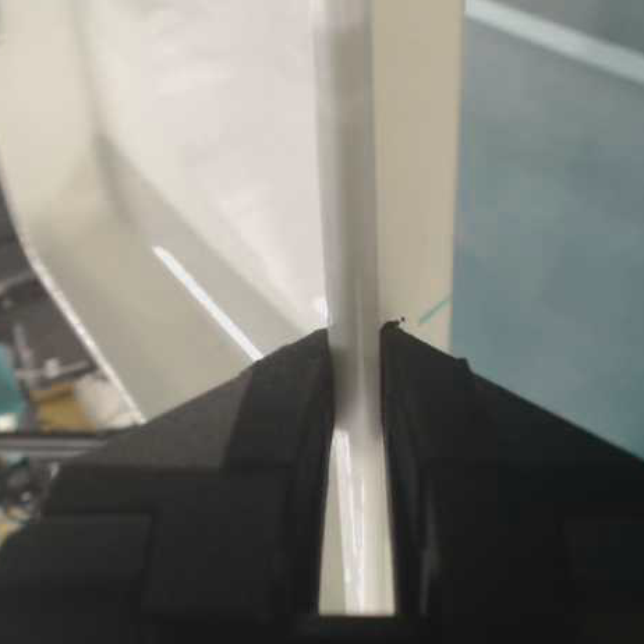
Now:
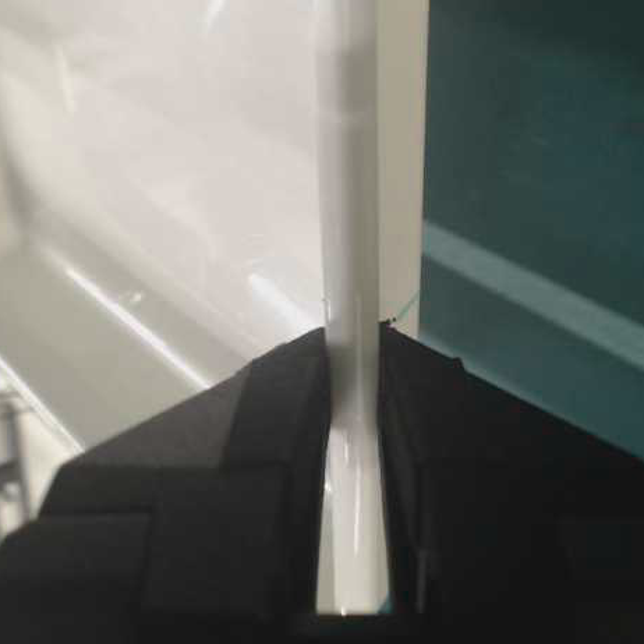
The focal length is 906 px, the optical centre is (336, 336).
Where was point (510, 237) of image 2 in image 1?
out of view
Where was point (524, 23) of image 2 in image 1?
out of view
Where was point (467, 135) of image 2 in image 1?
out of view
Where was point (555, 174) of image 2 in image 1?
out of view
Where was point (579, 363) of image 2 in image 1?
out of view
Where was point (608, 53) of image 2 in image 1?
out of view
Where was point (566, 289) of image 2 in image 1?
out of view
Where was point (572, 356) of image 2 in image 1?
out of view
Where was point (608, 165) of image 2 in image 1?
out of view
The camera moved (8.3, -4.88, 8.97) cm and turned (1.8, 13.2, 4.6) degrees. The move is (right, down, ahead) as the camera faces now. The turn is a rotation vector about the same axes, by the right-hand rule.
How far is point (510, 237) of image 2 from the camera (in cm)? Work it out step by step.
Same point in image 1: out of view, so can't triangulate
Depth ≈ 27.3 cm
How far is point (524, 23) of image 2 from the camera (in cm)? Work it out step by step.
Same point in image 1: out of view, so can't triangulate
Depth ≈ 24.6 cm
